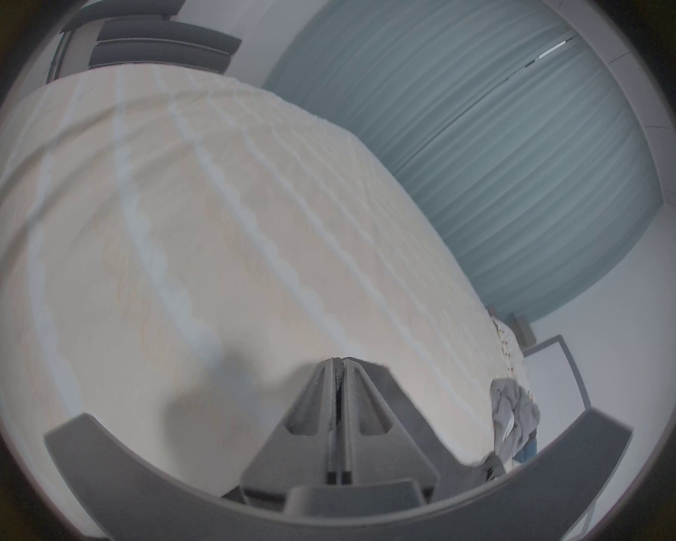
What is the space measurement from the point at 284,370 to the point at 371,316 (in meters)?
0.104

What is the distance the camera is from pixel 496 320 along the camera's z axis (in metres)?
0.977

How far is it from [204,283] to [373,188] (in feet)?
1.454

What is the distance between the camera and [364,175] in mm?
459

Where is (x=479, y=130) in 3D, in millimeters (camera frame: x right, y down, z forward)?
(924, -912, 808)

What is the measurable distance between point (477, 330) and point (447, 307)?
0.285 metres

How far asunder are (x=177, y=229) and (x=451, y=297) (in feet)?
1.778

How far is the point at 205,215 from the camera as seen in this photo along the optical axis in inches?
4.36

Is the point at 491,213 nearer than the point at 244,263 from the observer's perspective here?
No

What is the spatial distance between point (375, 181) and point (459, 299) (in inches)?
17.59

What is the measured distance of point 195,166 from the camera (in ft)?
0.394

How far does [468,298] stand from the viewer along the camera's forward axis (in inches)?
25.27

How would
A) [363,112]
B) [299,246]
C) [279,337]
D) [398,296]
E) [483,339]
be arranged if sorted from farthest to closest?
[363,112] → [483,339] → [398,296] → [299,246] → [279,337]

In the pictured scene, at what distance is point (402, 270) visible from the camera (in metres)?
0.289

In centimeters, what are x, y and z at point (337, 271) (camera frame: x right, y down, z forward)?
(0.0, 0.1, 17.7)

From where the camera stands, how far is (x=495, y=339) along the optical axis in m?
0.739

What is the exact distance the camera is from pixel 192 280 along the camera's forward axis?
88 mm

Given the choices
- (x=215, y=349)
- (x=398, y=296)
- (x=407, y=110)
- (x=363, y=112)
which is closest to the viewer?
(x=215, y=349)

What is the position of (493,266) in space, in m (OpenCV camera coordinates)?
(1.176, -0.031, 1.113)

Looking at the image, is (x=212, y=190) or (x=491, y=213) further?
(x=491, y=213)

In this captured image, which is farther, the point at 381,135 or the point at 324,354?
the point at 381,135

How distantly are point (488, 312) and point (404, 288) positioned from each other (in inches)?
62.54

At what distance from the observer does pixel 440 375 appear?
20.9 cm
